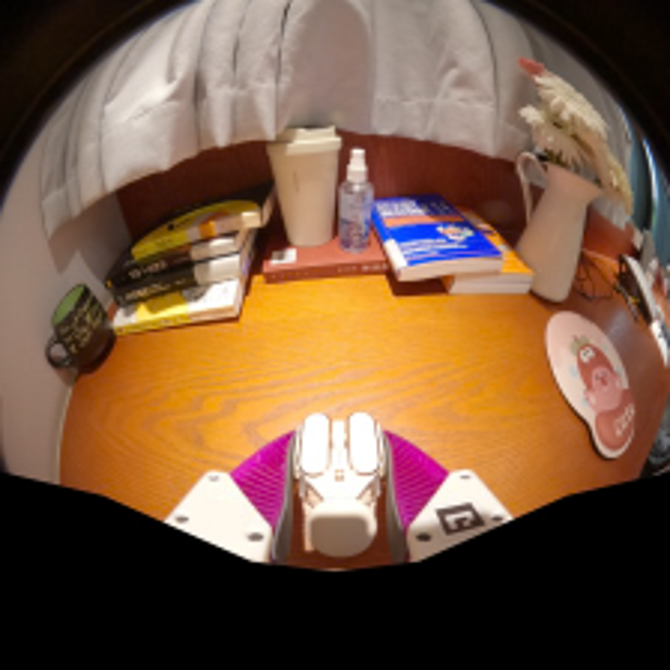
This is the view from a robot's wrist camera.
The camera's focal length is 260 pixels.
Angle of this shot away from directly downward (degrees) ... 41°
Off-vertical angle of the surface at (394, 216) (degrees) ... 83°
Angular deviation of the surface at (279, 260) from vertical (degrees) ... 87°
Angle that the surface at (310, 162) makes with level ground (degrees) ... 78°
